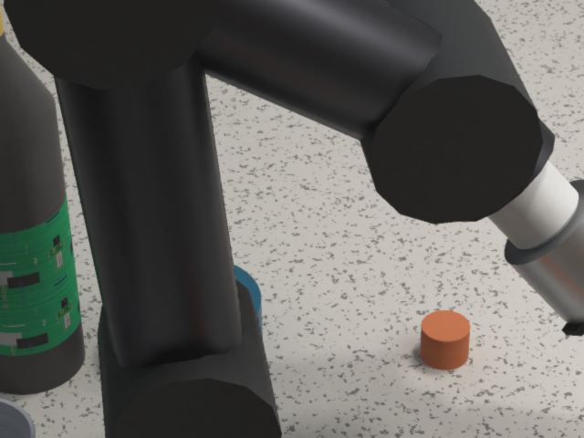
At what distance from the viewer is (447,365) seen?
1.27 metres

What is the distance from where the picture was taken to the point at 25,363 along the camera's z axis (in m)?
1.24

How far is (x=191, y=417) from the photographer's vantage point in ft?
3.29

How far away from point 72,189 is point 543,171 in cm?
56.2

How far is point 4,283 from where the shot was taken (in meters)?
1.19

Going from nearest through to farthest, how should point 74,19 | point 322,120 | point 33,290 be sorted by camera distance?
point 74,19
point 322,120
point 33,290

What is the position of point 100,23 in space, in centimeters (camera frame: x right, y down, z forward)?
(-9.8, -10.0, 83.5)

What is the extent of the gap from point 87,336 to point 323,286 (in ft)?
0.66

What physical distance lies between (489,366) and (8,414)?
0.39m

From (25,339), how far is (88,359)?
0.08 metres

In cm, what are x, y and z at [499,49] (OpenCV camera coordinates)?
(13.1, -10.7, 102.7)

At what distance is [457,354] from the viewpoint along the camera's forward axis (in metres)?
1.26

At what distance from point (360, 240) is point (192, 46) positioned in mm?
582

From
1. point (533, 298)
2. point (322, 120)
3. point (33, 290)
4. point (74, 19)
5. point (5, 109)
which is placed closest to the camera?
point (74, 19)

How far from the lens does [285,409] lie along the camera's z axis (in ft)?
4.07

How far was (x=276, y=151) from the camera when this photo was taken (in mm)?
1527

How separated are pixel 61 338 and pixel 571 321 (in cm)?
39.6

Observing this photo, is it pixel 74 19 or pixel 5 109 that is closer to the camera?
pixel 74 19

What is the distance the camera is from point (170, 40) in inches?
33.35

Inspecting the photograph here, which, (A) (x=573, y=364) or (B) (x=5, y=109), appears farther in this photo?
(A) (x=573, y=364)

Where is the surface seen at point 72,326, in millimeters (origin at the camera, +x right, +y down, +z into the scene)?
(-169, 82, 1251)

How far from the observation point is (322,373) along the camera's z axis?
1272 mm

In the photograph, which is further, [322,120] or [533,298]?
[533,298]
